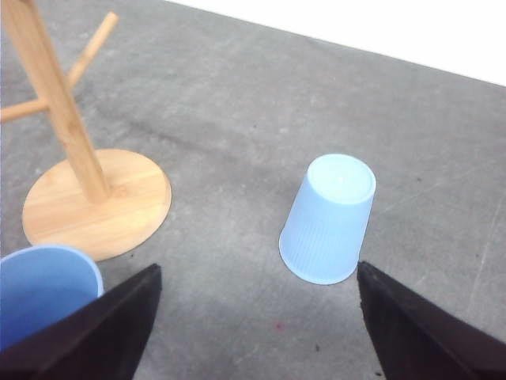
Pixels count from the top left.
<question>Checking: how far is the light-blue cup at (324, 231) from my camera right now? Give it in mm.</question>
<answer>300 millimetres</answer>
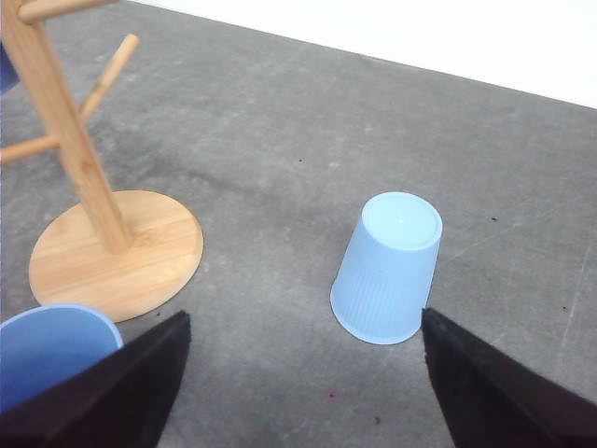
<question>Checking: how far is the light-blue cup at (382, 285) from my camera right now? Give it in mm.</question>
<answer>303 millimetres</answer>
